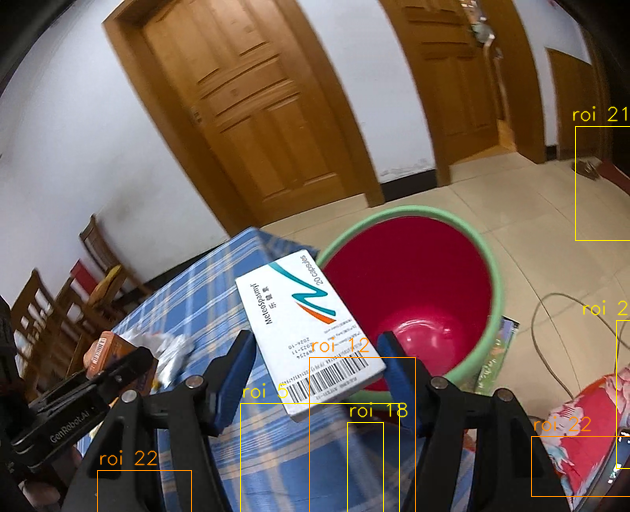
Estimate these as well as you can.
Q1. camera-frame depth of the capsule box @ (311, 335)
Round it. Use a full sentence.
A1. Seen from the camera, the capsule box @ (311, 335) lies at a depth of 11 centimetres.

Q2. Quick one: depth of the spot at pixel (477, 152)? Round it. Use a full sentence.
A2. The distance from the camera to the spot at pixel (477, 152) is 133 centimetres.

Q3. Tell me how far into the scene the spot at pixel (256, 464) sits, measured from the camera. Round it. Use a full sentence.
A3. The camera depth at the spot at pixel (256, 464) is 15 centimetres.

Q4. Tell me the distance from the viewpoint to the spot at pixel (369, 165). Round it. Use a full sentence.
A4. Along the camera's viewing axis, the spot at pixel (369, 165) is 117 centimetres out.

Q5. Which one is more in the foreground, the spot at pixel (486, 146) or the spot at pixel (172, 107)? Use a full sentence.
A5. The nearer to the camera, of the spot at pixel (486, 146) and the spot at pixel (172, 107), is the spot at pixel (172, 107).

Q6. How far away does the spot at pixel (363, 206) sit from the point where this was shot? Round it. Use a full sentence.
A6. The camera sees the spot at pixel (363, 206) at a depth of 139 centimetres.

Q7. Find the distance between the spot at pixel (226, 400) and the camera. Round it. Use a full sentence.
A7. In camera coordinates, the spot at pixel (226, 400) has a depth of 7 centimetres.

